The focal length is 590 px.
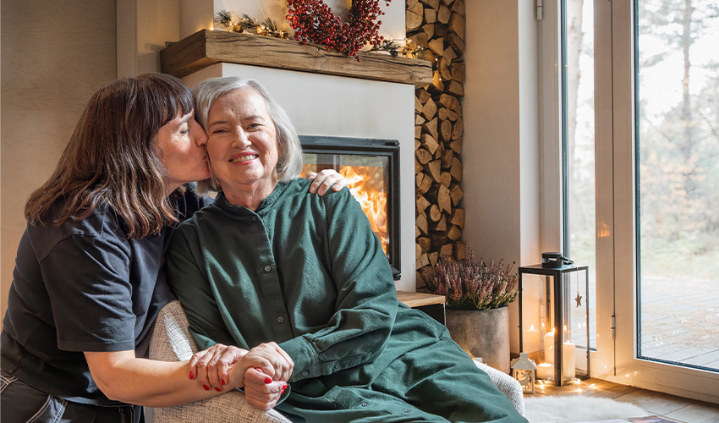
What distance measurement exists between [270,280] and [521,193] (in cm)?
258

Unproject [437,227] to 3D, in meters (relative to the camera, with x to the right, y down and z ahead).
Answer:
(0.54, 0.11, 4.06)

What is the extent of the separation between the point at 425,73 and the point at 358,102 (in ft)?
1.67

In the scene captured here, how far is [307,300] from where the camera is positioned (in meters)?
1.51

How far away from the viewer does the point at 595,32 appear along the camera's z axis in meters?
3.45

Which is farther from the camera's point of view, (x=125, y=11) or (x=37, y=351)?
(x=125, y=11)

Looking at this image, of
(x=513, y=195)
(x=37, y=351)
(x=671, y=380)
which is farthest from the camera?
(x=513, y=195)

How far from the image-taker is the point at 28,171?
3.24 meters

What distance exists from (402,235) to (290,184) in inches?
73.3

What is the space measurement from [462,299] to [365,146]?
1.06m

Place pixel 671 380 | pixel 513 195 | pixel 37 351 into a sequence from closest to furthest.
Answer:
pixel 37 351, pixel 671 380, pixel 513 195

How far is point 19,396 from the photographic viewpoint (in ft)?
4.44

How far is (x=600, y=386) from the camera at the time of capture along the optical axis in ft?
10.7

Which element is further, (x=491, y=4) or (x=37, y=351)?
(x=491, y=4)

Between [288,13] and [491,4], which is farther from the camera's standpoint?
[491,4]

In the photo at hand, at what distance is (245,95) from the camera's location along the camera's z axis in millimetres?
1646

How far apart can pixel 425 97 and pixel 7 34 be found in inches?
98.3

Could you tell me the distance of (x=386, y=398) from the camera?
55.7 inches

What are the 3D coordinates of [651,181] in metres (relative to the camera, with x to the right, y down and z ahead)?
(1.59, -0.16, 3.21)

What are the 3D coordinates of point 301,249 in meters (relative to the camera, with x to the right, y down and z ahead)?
(-0.15, 0.10, 1.55)

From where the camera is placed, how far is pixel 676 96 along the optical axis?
311cm

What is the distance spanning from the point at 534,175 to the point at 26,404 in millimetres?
3201

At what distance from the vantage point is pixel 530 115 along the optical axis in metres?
3.83
